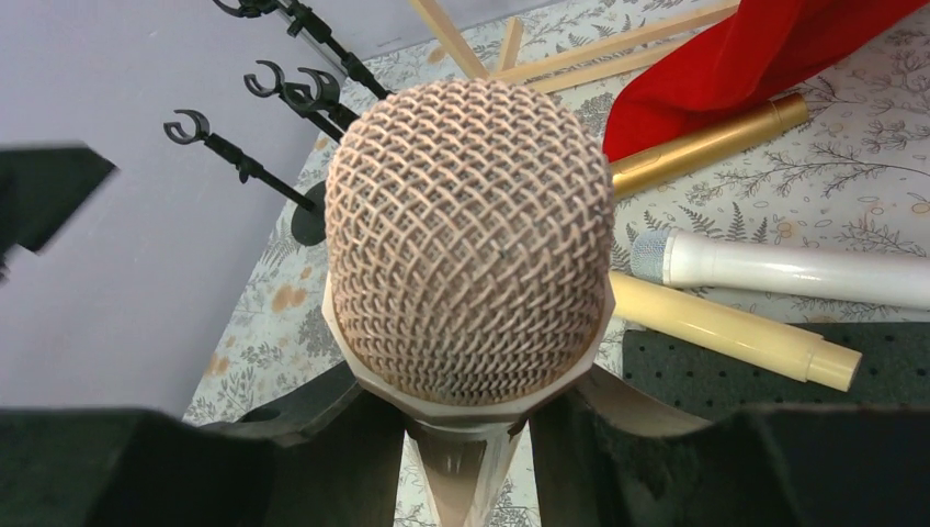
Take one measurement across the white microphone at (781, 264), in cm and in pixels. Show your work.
True span ~ 3.1 cm
Edge pixels: (779, 292), (783, 247)
Apparent span = sqrt((783 - 779)**2 + (292 - 247)**2) = 45 px
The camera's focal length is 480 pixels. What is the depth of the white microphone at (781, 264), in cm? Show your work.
Distance from the camera = focal length * true span / apparent span = 480 * 3.1 / 45 = 33.1 cm
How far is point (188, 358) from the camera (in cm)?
75.0
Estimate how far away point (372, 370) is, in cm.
8.2
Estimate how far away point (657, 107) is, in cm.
44.5
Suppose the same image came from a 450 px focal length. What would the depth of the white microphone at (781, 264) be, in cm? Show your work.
Distance from the camera = focal length * true span / apparent span = 450 * 3.1 / 45 = 31.0 cm
